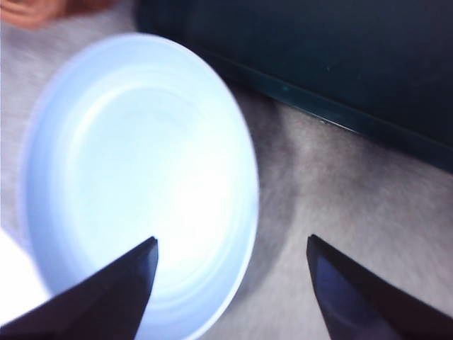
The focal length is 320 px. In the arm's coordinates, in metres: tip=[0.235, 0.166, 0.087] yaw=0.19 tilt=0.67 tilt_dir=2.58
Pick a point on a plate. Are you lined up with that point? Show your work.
Plate: at (139, 152)
Where the gripper would land if it went straight down: (290, 229)
Error right in the image ≈ -0.105 m
Error up in the image ≈ 0.047 m
Image right, in the arm's axes = (cos(yaw), sin(yaw)) = (cos(0.19), sin(0.19)) = (0.982, 0.189)
Image up, in the arm's axes = (-sin(yaw), cos(yaw)) = (-0.189, 0.982)
Move = error right × image right + error up × image up = -0.105 × (0.982, 0.189) + 0.047 × (-0.189, 0.982) = (-0.112, 0.026) m
Target = tip + move = (0.235, 0.166) + (-0.112, 0.026) = (0.123, 0.192) m
Distance to move = √((-0.112)² + 0.026²) = 0.115 m
Lined up (within 0.02 m)? 0.115 ≥ 0.02, so no
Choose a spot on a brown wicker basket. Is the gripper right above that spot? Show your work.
Brown wicker basket: at (23, 13)
Where the gripper would land if it went straight down: (290, 229)
Error right in the image ≈ -0.148 m
Error up in the image ≈ 0.129 m
Image right, in the arm's axes = (cos(yaw), sin(yaw)) = (cos(0.19), sin(0.19)) = (0.982, 0.189)
Image up, in the arm's axes = (-sin(yaw), cos(yaw)) = (-0.189, 0.982)
Move = error right × image right + error up × image up = -0.148 × (0.982, 0.189) + 0.129 × (-0.189, 0.982) = (-0.170, 0.099) m
Target = tip + move = (0.235, 0.166) + (-0.170, 0.099) = (0.065, 0.265) m
Distance to move = √((-0.170)² + 0.099²) = 0.197 m
Lined up (within 0.02 m)? 0.197 ≥ 0.02, so no
